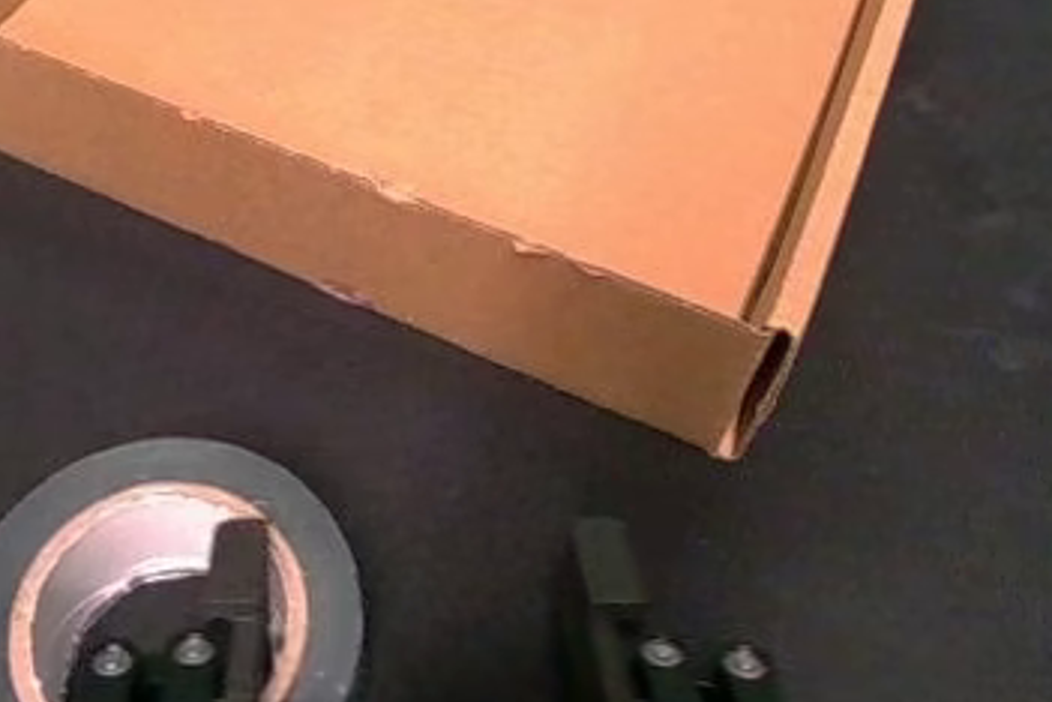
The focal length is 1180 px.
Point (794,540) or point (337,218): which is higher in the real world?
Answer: point (337,218)
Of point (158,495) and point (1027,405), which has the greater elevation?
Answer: point (158,495)
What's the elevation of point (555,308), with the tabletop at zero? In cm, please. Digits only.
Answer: 2.4
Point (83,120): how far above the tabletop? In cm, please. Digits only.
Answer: 2.4
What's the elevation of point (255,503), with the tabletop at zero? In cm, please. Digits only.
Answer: 2.0
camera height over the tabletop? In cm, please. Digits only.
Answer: 19.1
